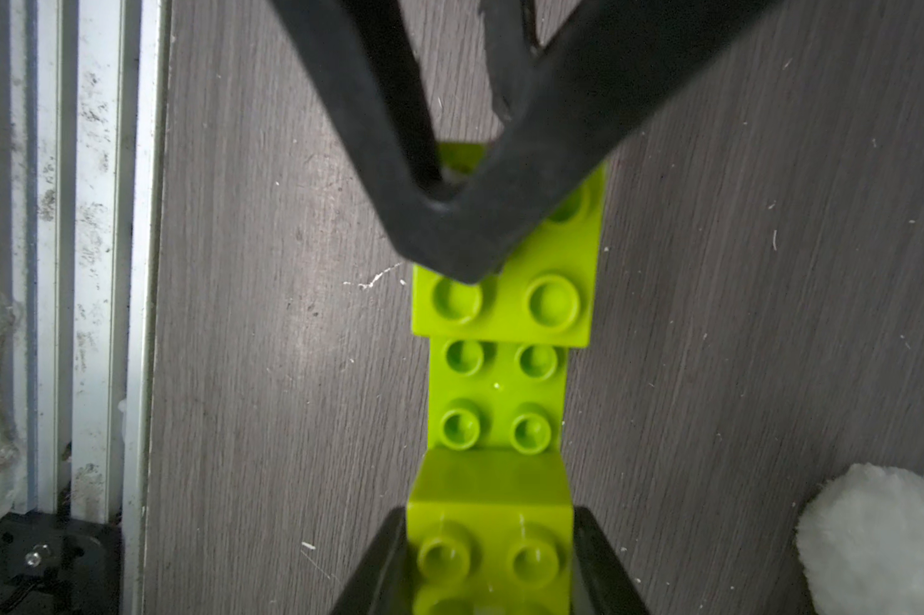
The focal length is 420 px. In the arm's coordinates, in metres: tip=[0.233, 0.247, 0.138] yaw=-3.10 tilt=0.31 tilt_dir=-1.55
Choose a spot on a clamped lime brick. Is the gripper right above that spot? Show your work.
Clamped lime brick: at (488, 507)
Spot straight below the gripper: (498, 349)
Error right in the image ≈ -0.002 m
Error up in the image ≈ 0.014 m (as if seen from straight overhead; perspective puts the point's pixel below the landing spot)
Image right, in the arm's axes = (cos(yaw), sin(yaw)) = (cos(-3.10), sin(-3.10)) = (-0.999, -0.042)
Image up, in the arm's axes = (-sin(yaw), cos(yaw)) = (0.042, -0.999)
Move = error right × image right + error up × image up = -0.002 × (-0.999, -0.042) + 0.014 × (0.042, -0.999) = (0.003, -0.014) m
Goal = tip + move = (0.233, 0.247) + (0.003, -0.014) = (0.236, 0.233) m
Length of the move = √(0.003² + (-0.014)²) = 0.014 m
Lined up (within 0.02 m)? 0.014 < 0.02, so yes
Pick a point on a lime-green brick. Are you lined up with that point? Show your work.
Lime-green brick: at (496, 385)
Spot straight below the gripper: (498, 349)
Error right in the image ≈ -0.001 m
Error up in the image ≈ 0.030 m (as if seen from straight overhead; perspective puts the point's pixel below the landing spot)
Image right, in the arm's axes = (cos(yaw), sin(yaw)) = (cos(-3.10), sin(-3.10)) = (-0.999, -0.042)
Image up, in the arm's axes = (-sin(yaw), cos(yaw)) = (0.042, -0.999)
Move = error right × image right + error up × image up = -0.001 × (-0.999, -0.042) + 0.030 × (0.042, -0.999) = (0.002, -0.030) m
Goal = tip + move = (0.233, 0.247) + (0.002, -0.030) = (0.235, 0.217) m
Length of the move = √(0.002² + (-0.030)²) = 0.030 m
Lined up (within 0.02 m)? 0.030 ≥ 0.02, so no
